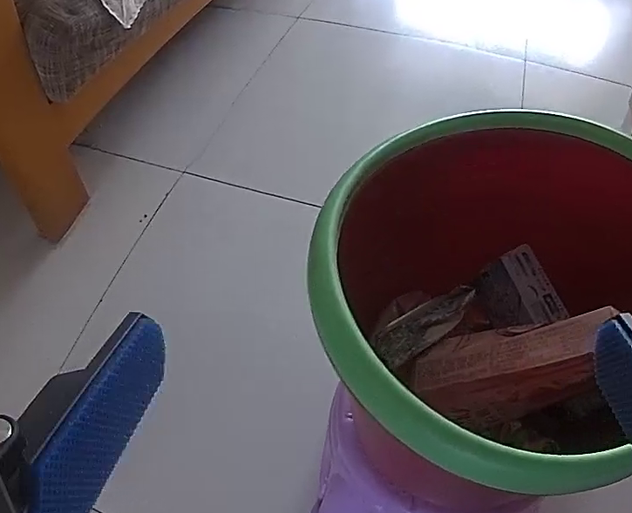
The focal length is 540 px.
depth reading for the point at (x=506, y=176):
36.1 cm
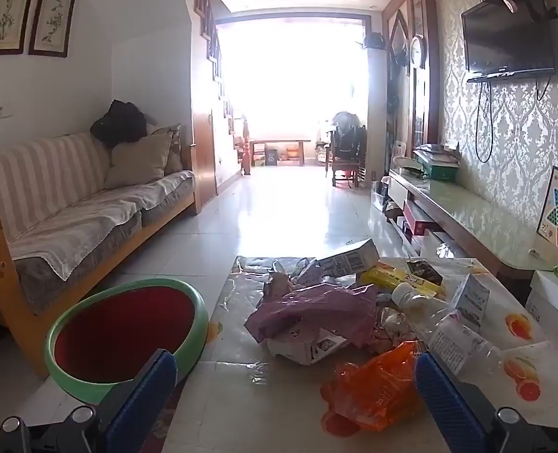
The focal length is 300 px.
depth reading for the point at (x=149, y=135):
204.5 cm
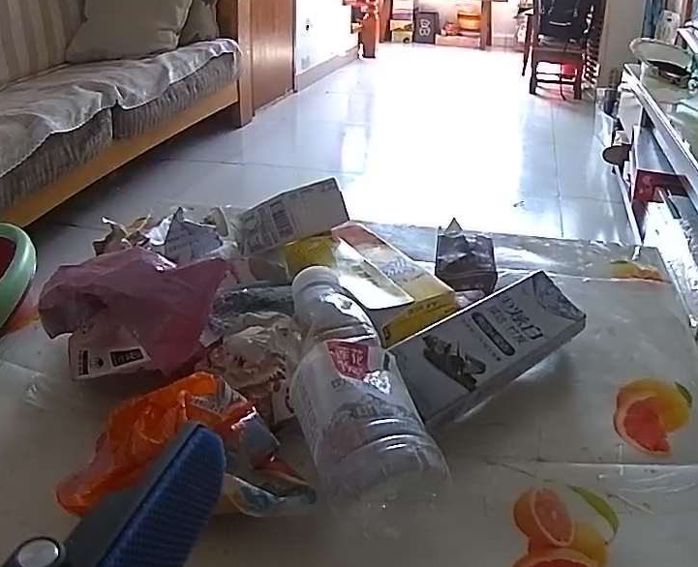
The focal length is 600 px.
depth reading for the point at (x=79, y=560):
7.5 cm
